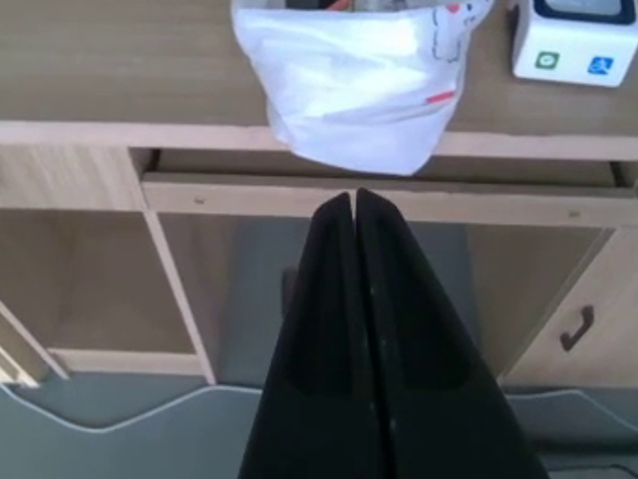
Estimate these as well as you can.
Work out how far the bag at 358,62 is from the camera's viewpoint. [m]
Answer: 0.447m
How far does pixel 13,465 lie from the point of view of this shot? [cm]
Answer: 103.8cm
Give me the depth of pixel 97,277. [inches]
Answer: 43.5in
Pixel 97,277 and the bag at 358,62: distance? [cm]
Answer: 81.7cm
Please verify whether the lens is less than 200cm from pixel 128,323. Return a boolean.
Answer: true
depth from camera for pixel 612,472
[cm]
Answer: 107.9cm
